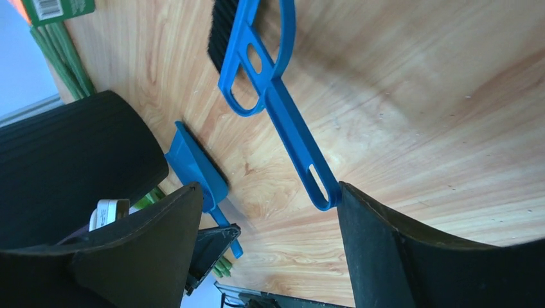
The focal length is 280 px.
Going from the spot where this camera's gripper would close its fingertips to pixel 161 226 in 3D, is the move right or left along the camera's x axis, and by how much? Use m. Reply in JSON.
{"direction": "left", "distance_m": 0.030}

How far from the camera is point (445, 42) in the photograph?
0.384ft

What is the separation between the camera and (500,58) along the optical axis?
4.26 inches

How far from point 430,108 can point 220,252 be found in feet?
0.982

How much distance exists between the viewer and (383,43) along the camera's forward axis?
0.134 m

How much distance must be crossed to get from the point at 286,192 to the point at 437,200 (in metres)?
0.137

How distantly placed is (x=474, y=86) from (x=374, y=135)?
58 millimetres

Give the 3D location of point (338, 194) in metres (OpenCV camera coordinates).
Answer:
(0.034, 0.021, 0.135)

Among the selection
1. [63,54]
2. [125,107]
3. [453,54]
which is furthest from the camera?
[63,54]

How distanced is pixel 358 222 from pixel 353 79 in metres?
0.084

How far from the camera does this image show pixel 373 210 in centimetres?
9.7

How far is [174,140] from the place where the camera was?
34.9 centimetres

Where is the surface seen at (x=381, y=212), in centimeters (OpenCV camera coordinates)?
(3.9, 2.1, 9.6)

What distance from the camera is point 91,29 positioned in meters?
0.362

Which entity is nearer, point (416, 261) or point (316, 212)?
point (416, 261)

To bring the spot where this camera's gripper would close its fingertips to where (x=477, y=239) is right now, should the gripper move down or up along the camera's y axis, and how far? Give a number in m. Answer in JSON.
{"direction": "down", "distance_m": 0.033}

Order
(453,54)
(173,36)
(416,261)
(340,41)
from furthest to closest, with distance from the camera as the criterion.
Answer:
(173,36) → (340,41) → (453,54) → (416,261)

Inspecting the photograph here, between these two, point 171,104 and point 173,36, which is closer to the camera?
point 173,36

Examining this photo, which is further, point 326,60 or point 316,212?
point 316,212

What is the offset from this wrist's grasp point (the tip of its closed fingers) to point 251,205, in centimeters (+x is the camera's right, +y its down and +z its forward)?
(-1.7, 4.8, 19.5)

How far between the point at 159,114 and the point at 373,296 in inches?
13.78

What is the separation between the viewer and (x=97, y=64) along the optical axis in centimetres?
42.6

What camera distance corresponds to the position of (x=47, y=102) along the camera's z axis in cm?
80.1

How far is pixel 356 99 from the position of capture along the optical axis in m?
0.162

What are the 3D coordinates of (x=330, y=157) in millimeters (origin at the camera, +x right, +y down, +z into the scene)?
(45, 4, 204)

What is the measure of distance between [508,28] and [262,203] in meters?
0.262

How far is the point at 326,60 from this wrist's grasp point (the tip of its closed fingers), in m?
0.082
